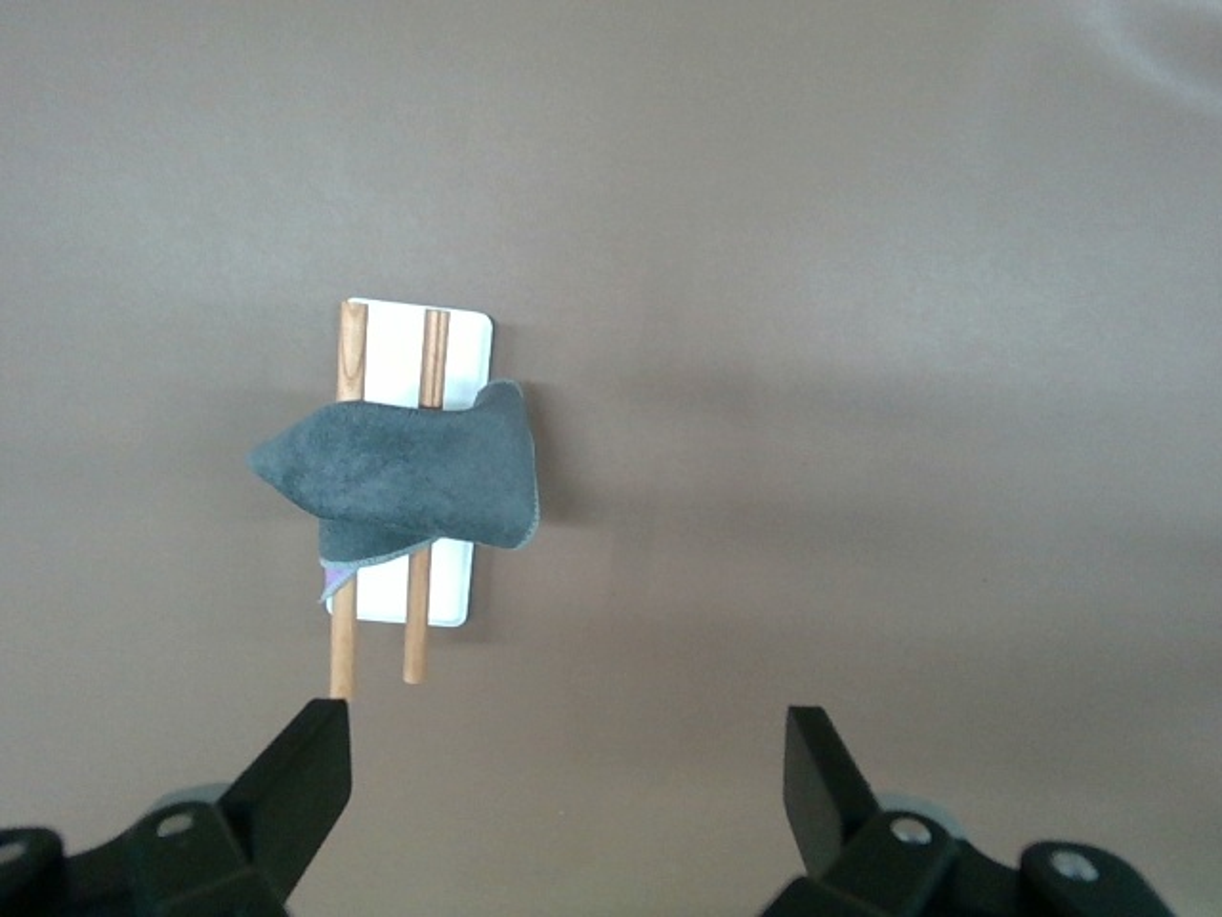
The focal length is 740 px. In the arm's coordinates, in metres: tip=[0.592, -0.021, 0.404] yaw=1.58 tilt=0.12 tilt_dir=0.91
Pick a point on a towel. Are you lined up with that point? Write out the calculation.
Towel: at (405, 480)
Going straight down, the gripper lands at: (552, 462)
Offset right in the image: about -0.083 m
Offset up in the image: about 0.015 m (as if seen from straight overhead; perspective puts the point's pixel below the landing spot)
Image right, in the arm's axes = (cos(yaw), sin(yaw)) = (cos(1.58), sin(1.58)) = (-0.009, 1.000)
Image up, in the arm's axes = (-sin(yaw), cos(yaw)) = (-1.000, -0.009)
Move = offset right * image right + offset up * image up = -0.083 * (-0.009, 1.000) + 0.015 * (-1.000, -0.009) = (-0.014, -0.083) m
Goal = tip + move = (0.592, -0.021) + (-0.014, -0.083) = (0.578, -0.104) m
Distance to move = sqrt((-0.014)^2 + (-0.083)^2) = 0.084 m
Lined up (within 0.02 m)? 0.084 >= 0.02, so no
